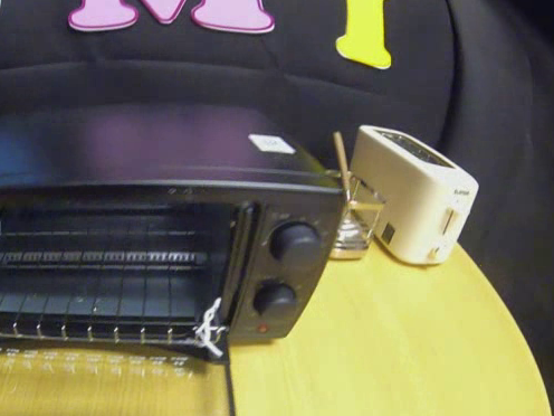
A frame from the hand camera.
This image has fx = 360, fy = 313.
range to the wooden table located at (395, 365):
371 mm
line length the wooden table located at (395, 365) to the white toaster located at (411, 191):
281 mm
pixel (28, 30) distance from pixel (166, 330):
595 mm
